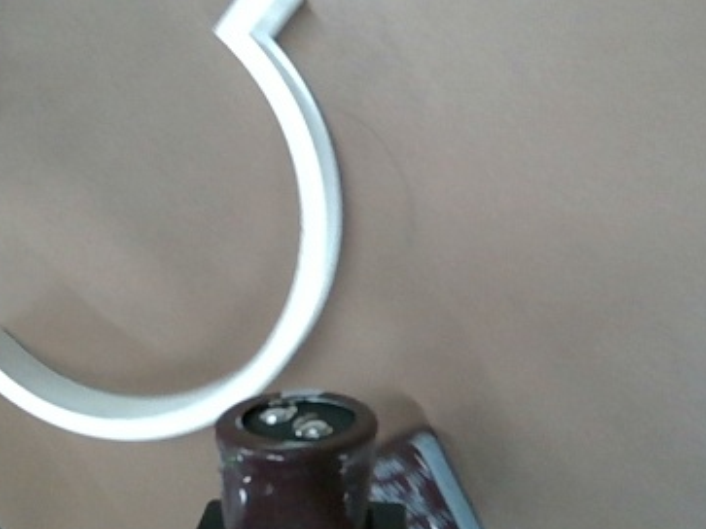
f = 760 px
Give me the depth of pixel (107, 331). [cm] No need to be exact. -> Roughly 29 cm
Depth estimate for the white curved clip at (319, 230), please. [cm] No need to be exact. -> Roughly 25 cm
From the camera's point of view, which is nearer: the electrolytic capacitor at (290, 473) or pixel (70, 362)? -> The electrolytic capacitor at (290, 473)
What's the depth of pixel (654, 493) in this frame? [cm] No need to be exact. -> Roughly 26 cm
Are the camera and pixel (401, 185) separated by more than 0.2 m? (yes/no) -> Yes
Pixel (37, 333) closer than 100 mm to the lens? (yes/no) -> No
